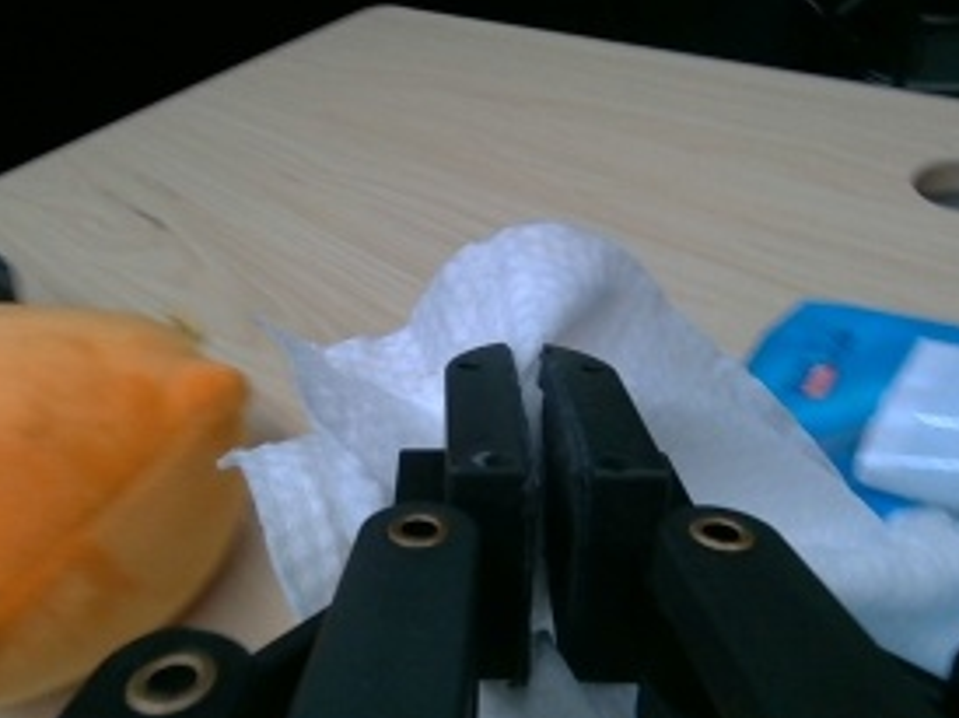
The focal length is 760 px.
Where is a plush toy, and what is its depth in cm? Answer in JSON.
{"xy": [19, 509], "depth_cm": 19.0}
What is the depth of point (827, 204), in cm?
36.5
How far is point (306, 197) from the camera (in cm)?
46.2
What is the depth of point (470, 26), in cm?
64.8
